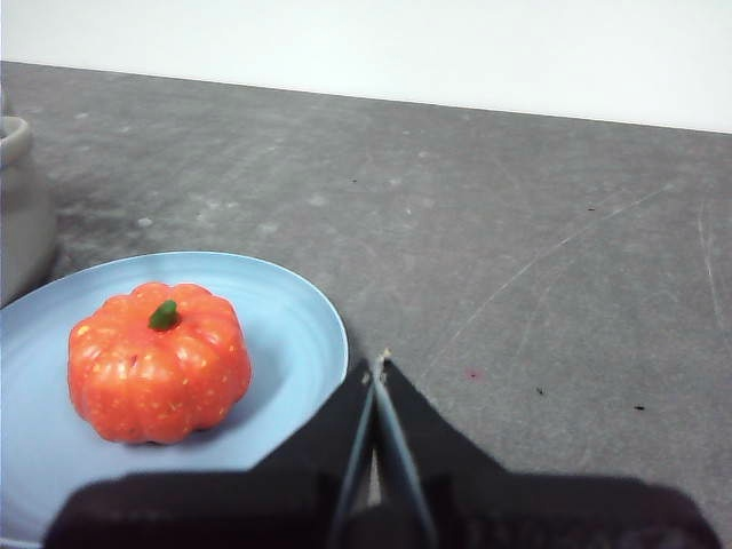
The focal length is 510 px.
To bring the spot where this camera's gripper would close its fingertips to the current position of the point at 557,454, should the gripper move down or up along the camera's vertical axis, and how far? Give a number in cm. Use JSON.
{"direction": "down", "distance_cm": 6.3}

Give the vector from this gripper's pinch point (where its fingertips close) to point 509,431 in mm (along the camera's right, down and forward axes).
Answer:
(69, 55, 131)

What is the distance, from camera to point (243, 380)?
251 millimetres

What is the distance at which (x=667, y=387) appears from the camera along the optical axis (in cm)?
29.3

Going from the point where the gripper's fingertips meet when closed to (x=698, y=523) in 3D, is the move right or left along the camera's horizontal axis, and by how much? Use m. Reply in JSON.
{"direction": "right", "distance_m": 0.034}

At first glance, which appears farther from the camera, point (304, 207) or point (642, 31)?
point (642, 31)

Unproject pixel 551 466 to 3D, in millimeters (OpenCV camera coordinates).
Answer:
(85, 93, 248)

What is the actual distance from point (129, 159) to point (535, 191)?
1.337 feet

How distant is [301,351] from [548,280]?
190mm

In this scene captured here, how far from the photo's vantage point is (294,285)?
32.5cm

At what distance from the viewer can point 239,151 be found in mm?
559

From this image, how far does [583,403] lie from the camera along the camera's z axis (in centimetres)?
28.1

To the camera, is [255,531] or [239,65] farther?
[239,65]

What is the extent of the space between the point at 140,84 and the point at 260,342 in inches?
24.05

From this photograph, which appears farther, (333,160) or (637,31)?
(637,31)

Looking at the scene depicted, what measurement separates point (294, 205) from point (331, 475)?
402mm

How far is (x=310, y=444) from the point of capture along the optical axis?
0.086 m

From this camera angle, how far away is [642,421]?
27.3 cm

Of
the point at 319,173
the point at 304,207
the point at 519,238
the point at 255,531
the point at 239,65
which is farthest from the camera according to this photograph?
the point at 239,65

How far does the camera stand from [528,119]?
0.688m

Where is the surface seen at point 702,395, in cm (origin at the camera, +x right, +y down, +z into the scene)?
(18.3, 6.8, 28.9)

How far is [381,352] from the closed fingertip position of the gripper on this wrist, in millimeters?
176

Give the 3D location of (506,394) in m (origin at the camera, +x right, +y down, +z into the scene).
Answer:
(0.072, 0.067, 0.285)

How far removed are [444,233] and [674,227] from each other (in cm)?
20.4

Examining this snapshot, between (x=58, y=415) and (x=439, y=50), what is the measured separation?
626mm

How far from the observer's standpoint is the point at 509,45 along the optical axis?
67.6cm

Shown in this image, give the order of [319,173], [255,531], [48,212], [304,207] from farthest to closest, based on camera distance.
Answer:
1. [319,173]
2. [304,207]
3. [48,212]
4. [255,531]
